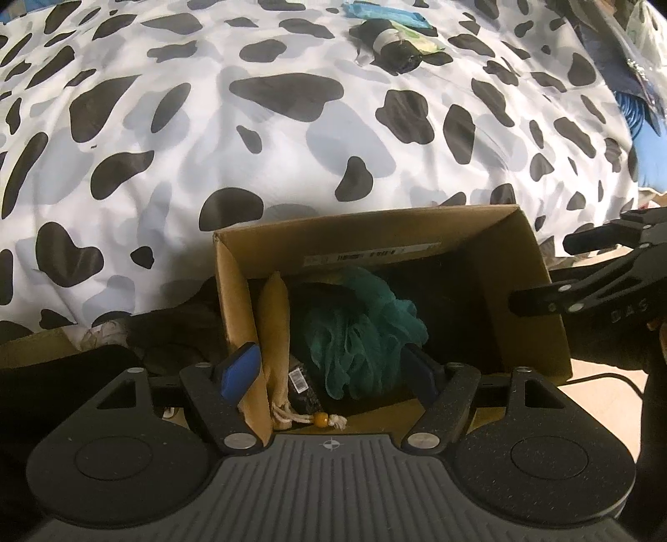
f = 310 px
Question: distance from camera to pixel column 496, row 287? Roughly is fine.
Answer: 282 millimeters

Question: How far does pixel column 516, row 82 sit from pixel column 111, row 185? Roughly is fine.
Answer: 535 millimeters

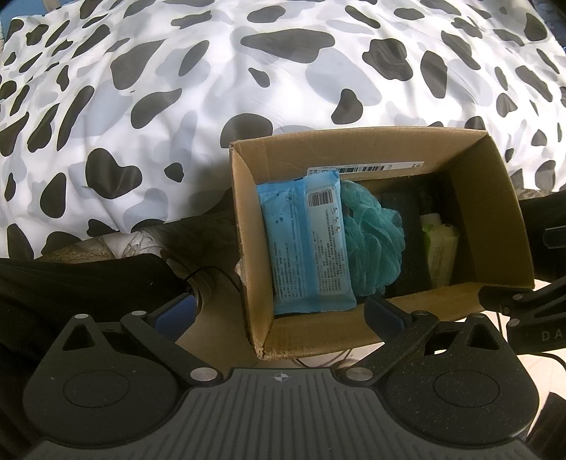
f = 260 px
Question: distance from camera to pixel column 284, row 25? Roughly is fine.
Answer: 253 millimeters

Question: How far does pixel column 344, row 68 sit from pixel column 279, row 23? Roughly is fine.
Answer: 115 millimeters

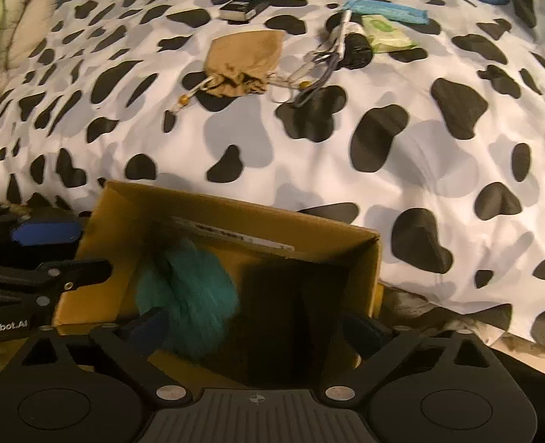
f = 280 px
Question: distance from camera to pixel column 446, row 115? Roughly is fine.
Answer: 231 millimeters

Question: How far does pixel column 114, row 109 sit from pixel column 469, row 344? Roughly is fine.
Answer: 411 millimeters

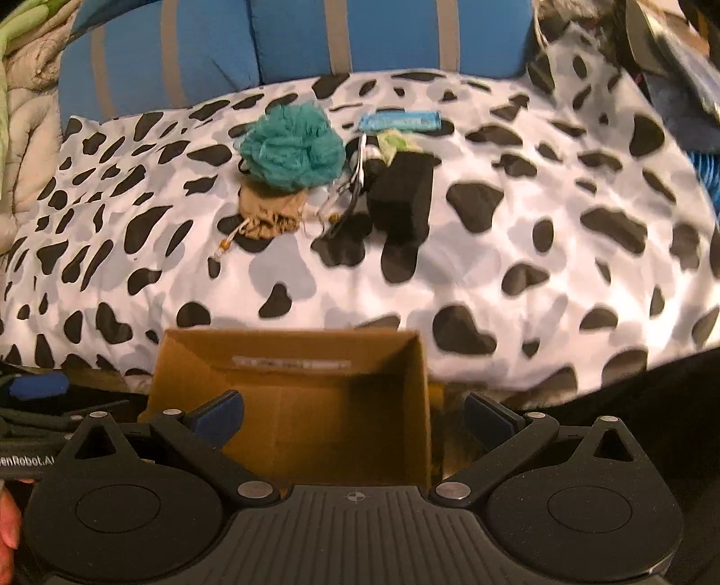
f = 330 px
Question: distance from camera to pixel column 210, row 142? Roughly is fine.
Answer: 506 millimeters

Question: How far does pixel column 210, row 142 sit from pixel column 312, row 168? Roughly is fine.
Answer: 273 millimeters

